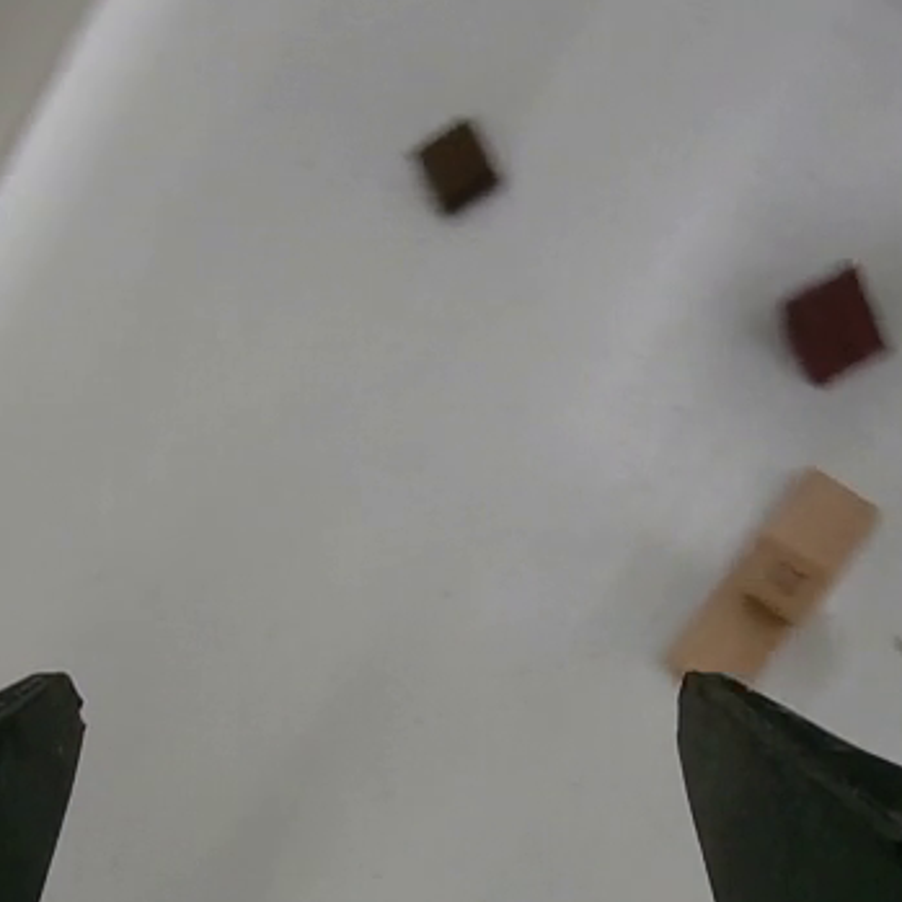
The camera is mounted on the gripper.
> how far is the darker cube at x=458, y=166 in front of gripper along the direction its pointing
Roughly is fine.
32 cm.
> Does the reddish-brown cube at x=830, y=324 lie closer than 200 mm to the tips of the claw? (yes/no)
No
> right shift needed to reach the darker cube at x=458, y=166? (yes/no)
Yes
